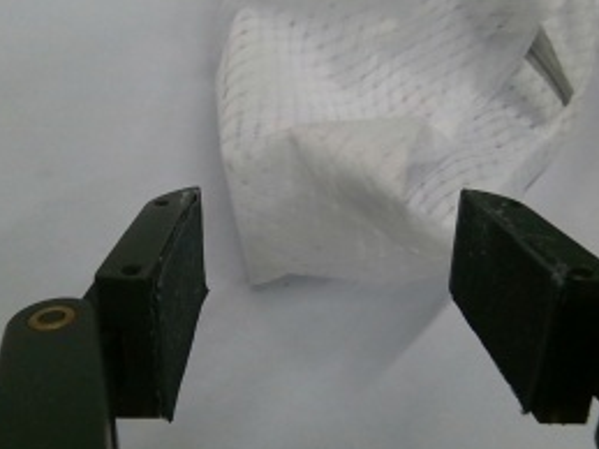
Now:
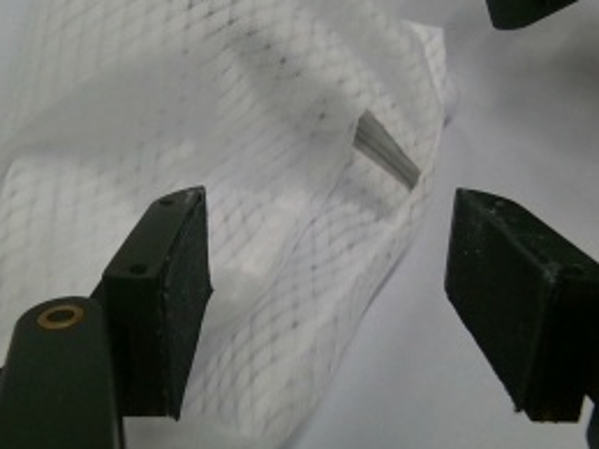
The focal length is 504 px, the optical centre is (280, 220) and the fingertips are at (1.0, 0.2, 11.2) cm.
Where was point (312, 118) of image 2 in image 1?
[495, 20]
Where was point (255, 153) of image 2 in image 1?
[437, 46]
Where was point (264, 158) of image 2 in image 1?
[444, 53]
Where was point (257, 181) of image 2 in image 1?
[433, 73]
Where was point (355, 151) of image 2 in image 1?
[523, 61]
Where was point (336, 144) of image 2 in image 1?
[510, 50]
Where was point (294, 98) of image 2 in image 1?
out of view
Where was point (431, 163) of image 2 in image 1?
[583, 87]
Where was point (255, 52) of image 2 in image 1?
out of view
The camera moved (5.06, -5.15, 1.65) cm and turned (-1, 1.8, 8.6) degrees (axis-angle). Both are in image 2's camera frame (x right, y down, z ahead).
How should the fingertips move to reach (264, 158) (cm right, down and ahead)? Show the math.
Same point in image 1: (444, 53)
Lens distortion: small
Corrected for the turn = (444, 53) rotated by (1, -1.8, -8.6) degrees = (400, 23)
Disparity in x = 400 − 264 = 136 px
Pixels from centre = 400 − 280 = 120 px
Depth = (focal length × move right − pixels from centre × move ahead) ÷ disparity = (504 × 5.06 − 120 × 1.65) ÷ 136 = (2550.24 − 198) ÷ 136 = 2352.24 ÷ 136 = 17.3 cm
Right of the camera = (x − centre x) × depth ÷ focal length = (264 − 280) × 17.3 ÷ 504 = -0.5 cm
Down from the camera = (y − centre y) × depth ÷ focal length = (158 − 220) × 17.3 ÷ 504 = -2.1 cm
From the fingertips = (right, down, depth) − fingertips = (-0.5, -2.1, 17.3) − (1.0, 0.2, 11.2) = (-1.5, -2.3, 6.1) cm
Is that point where the fingertips would close? no
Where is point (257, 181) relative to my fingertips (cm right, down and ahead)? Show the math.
Same point in image 1: (433, 73)
Lens distortion: small
Corrected for the turn = (433, 73) rotated by (1, -1.8, -8.6) degrees = (393, 45)
Disparity in x = 393 − 257 = 136 px
Pixels from centre = 393 − 280 = 113 px
Depth = (focal length × move right − pixels from centre × move ahead) ÷ disparity = (504 × 5.06 − 113 × 1.65) ÷ 136 = (2550.24 − 186.45) ÷ 136 = 2363.79 ÷ 136 = 17.4 cm
Right of the camera = (x − centre x) × depth ÷ focal length = (257 − 280) × 17.4 ÷ 504 = -0.8 cm
Down from the camera = (y − centre y) × depth ÷ focal length = (181 − 220) × 17.4 ÷ 504 = -1.3 cm
From the fingertips = (right, down, depth) − fingertips = (-0.8, -1.3, 17.4) − (1.0, 0.2, 11.2) = (-1.8, -1.5, 6.2) cm
Is that point where the fingertips would close? no
